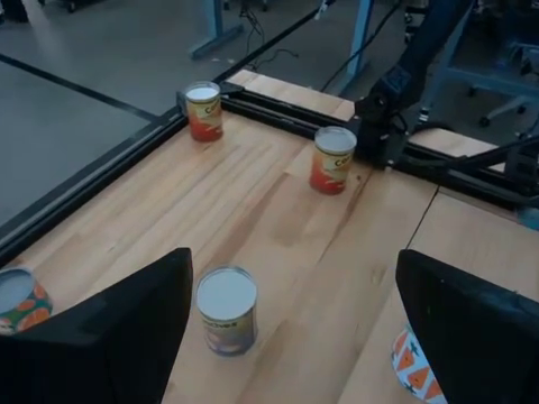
**Question:** the grey-topped can seen at (227, 309) how wide
Report lengths in cm. Reply in plain English.
**Answer:** I'd put it at 6 cm.

**Question:** Give me the depth of the grey-topped can seen at (227, 309). Report lengths in cm. Reply in plain English.
**Answer:** About 39 cm.

